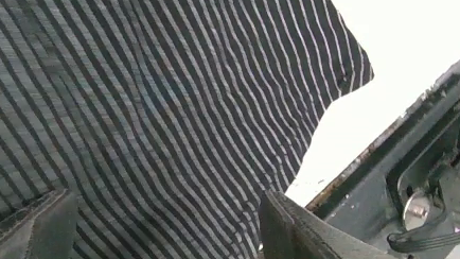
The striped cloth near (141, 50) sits 0.060 m from the gripper's fingertips.
